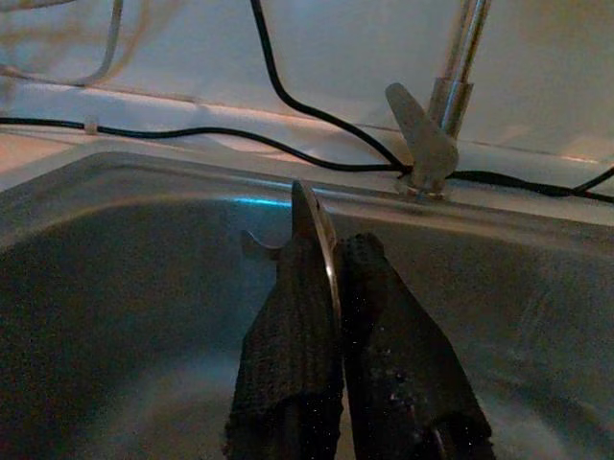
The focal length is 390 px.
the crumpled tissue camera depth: Not in this picture
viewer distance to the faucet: 285 millimetres
